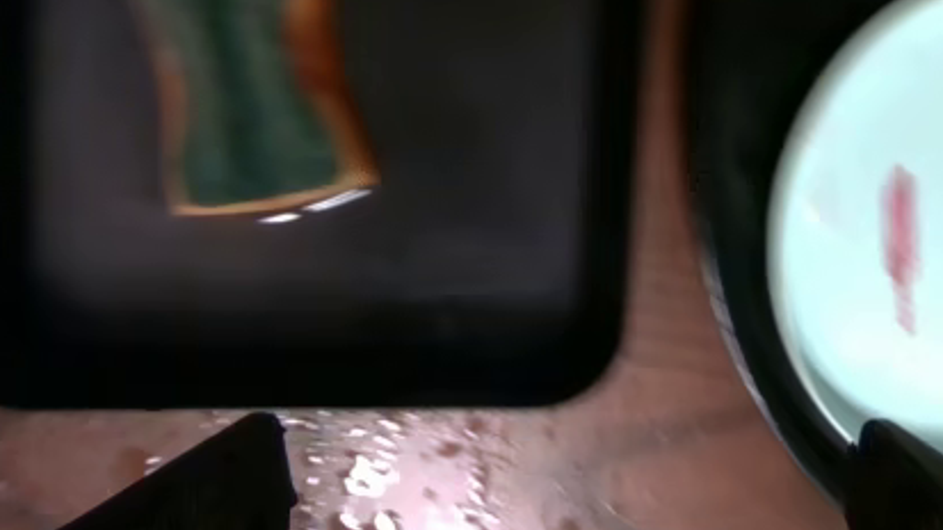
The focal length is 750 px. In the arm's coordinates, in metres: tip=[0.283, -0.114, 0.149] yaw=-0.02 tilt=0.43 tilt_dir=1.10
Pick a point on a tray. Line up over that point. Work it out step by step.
Tray: at (434, 295)
Where the gripper would land: (476, 261)
Offset right in the image ≈ -0.014 m
Offset up in the image ≈ -0.011 m
Image right, in the arm's axes = (cos(yaw), sin(yaw)) = (cos(-0.02), sin(-0.02)) = (1.000, -0.020)
Image up, in the arm's axes = (-sin(yaw), cos(yaw)) = (0.020, 1.000)
Move = offset right × image right + offset up × image up = -0.014 × (1.000, -0.020) + (-0.011) × (0.020, 1.000) = (-0.014, -0.011) m
New position = tip + move = (0.283, -0.114) + (-0.014, -0.011) = (0.269, -0.125) m
Length of the move = √((-0.014)² + (-0.011)²) = 0.018 m
Lined up before the move (within 0.02 m)? 0.018 < 0.02, so yes
